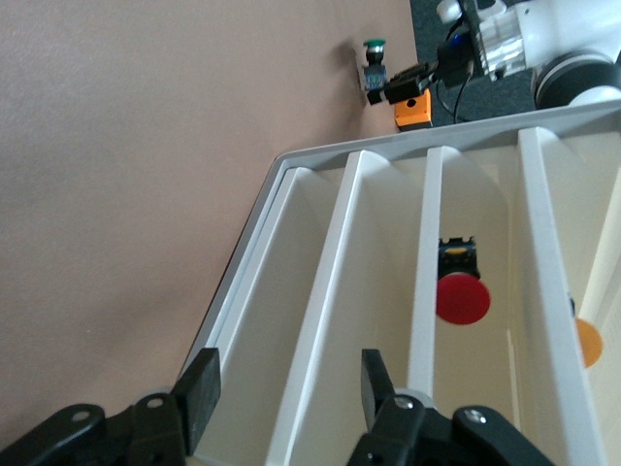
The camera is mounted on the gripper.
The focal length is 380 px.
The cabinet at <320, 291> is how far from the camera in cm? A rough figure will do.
25cm.
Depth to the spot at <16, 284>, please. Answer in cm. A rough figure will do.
16cm.
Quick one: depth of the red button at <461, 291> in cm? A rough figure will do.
25cm.
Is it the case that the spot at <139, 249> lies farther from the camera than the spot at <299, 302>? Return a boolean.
False
